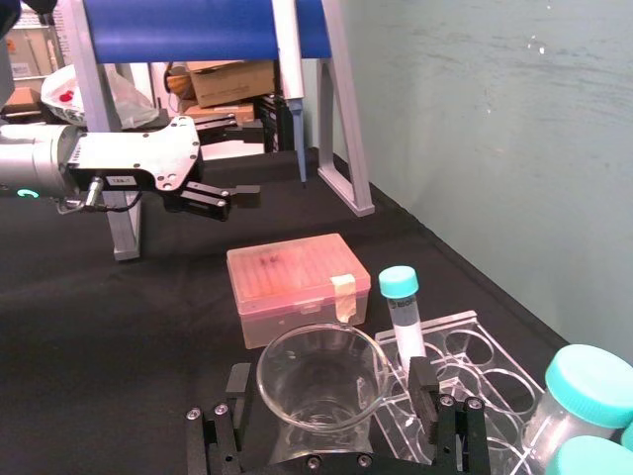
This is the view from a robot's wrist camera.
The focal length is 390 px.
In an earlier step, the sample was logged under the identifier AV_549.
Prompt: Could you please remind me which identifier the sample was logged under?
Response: The sample was logged under the identifier AV_549.

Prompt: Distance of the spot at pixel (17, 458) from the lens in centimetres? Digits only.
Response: 25.8

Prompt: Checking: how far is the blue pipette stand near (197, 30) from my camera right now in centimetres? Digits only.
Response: 41.7

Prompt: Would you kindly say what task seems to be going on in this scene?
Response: Robot arms appear to be handling laboratory equipment on a table.

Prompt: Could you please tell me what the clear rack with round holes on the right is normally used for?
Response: Holding tubes upright

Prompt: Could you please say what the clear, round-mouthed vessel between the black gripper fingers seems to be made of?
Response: It seems to be made of clear glass.

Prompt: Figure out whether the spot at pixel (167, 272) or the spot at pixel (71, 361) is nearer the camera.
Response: spot at pixel (71, 361)

